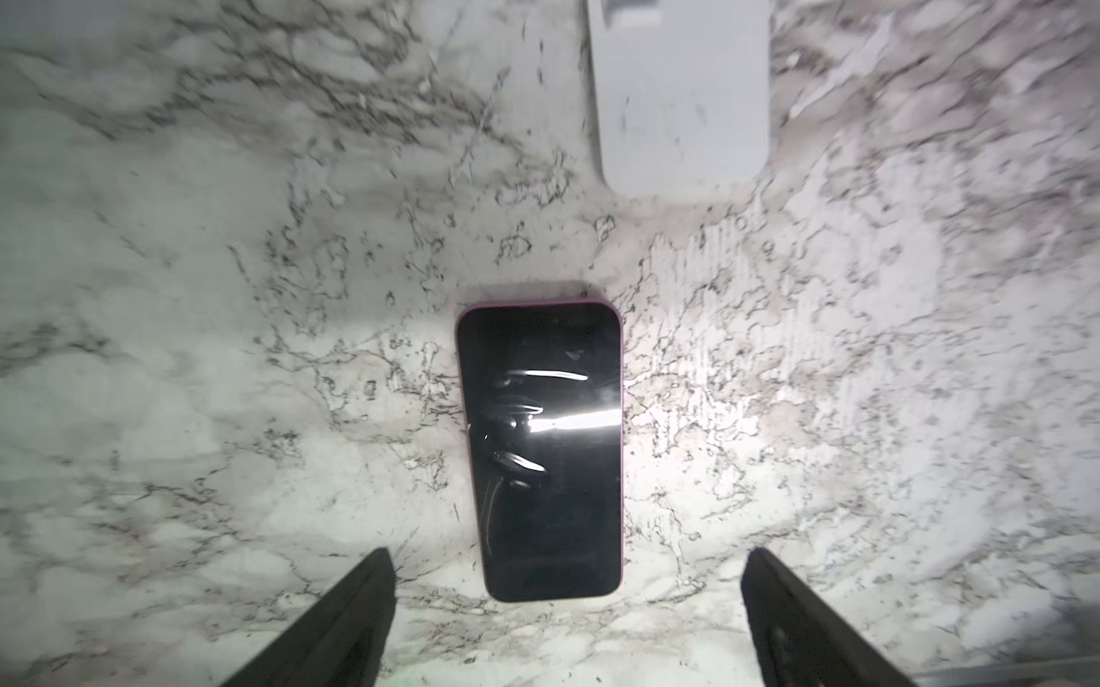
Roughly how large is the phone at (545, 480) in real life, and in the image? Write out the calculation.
Physical span ≈ 14.3 cm
Opposite edges: (537, 303), (551, 599)
Apparent span = sqrt((551 - 537)^2 + (599 - 303)^2) = 296 px
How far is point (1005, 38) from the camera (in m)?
0.15
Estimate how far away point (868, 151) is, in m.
0.16
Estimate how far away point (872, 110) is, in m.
0.16
